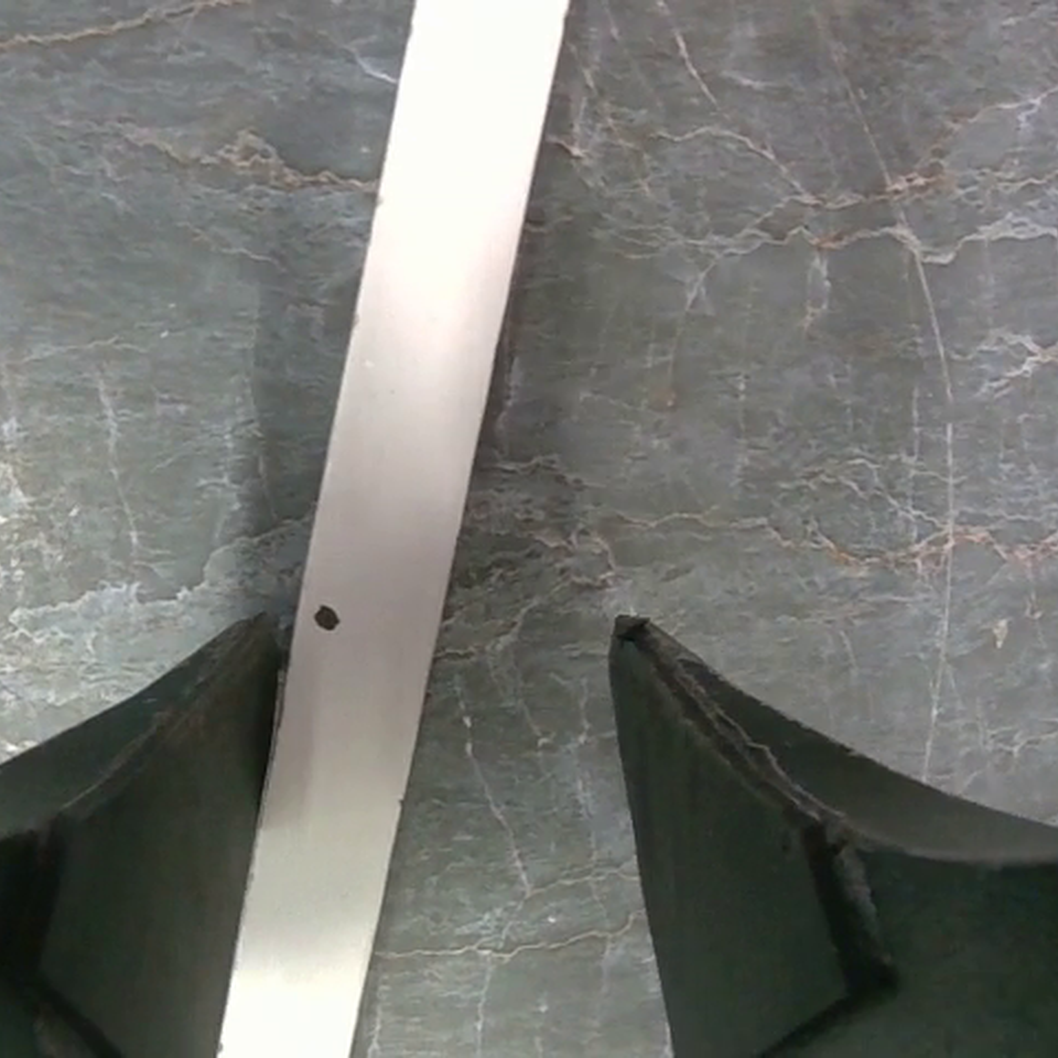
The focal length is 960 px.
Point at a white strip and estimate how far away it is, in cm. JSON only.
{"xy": [439, 353], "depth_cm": 15.1}
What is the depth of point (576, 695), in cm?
16.3
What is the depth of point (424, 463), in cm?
15.3
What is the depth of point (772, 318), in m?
0.16
